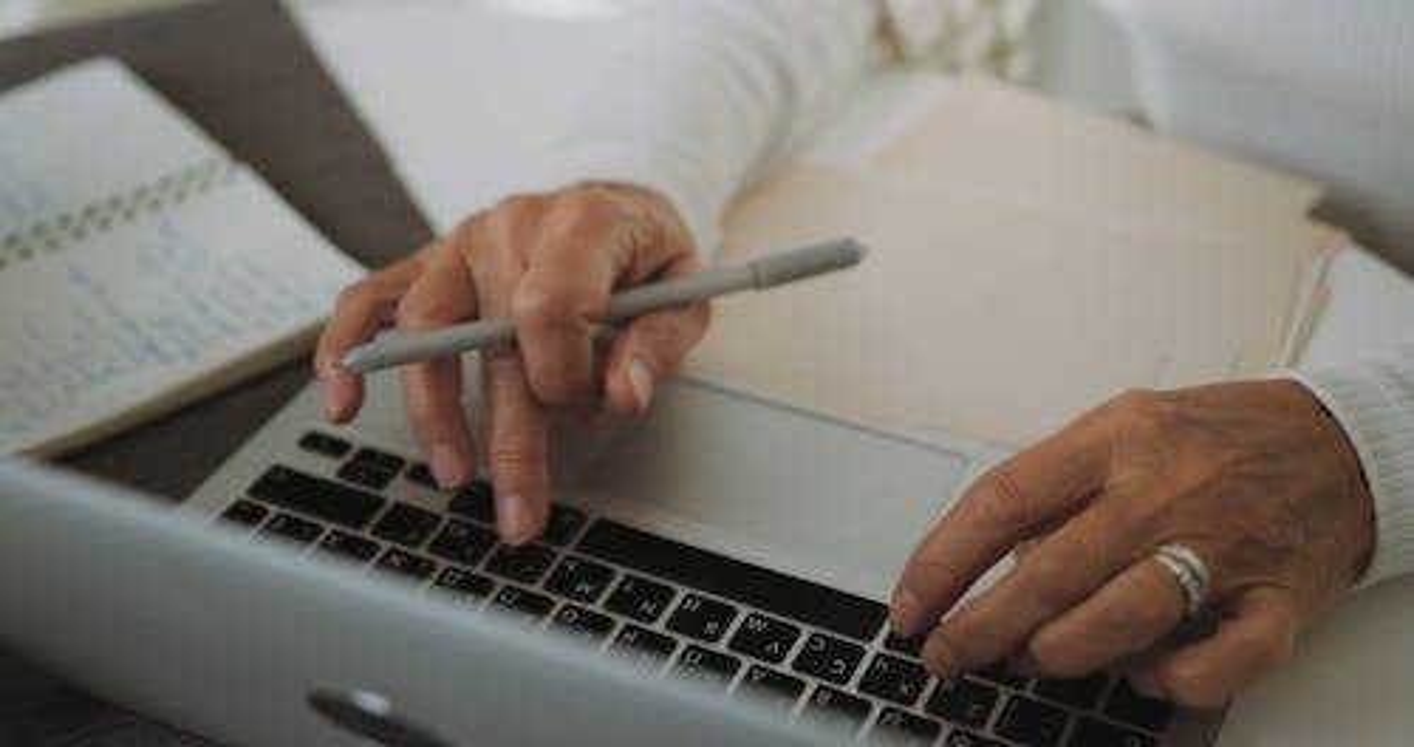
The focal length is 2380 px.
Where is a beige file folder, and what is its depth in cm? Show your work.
Location: (1019, 275)
Opposite edges: (719, 309), (1330, 241)
Size in pixels = √((1330 − 719)² + (309 − 241)²) = 615 px
True size ≈ 20.0 cm
Depth = focal length × true size ÷ size in pixels = 2380 × 20.0 ÷ 615 = 77.4 cm
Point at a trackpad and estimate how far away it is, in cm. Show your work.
Location: (767, 482)
Opposite edges: (558, 448), (940, 510)
Size in pixels = √((940 − 558)² + (510 − 448)²) = 387 px
True size ≈ 11.4 cm
Depth = focal length × true size ÷ size in pixels = 2380 × 11.4 ÷ 387 = 70.1 cm
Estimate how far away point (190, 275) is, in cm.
79.9
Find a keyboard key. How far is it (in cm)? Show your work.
Location: (736, 581)
Opposite edges: (583, 536), (880, 623)
Size in pixels = √((880 − 583)² + (623 − 536)²) = 309 px
True size ≈ 8.6 cm
Depth = focal length × true size ÷ size in pixels = 2380 × 8.6 ÷ 309 = 66.2 cm
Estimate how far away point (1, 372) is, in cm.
75.7
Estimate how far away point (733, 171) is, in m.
0.835
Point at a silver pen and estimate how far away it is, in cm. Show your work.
Location: (615, 307)
Opposite edges: (343, 363), (863, 250)
Size in pixels = √((863 − 343)² + (363 − 250)²) = 532 px
True size ≈ 15.8 cm
Depth = focal length × true size ÷ size in pixels = 2380 × 15.8 ÷ 532 = 70.7 cm
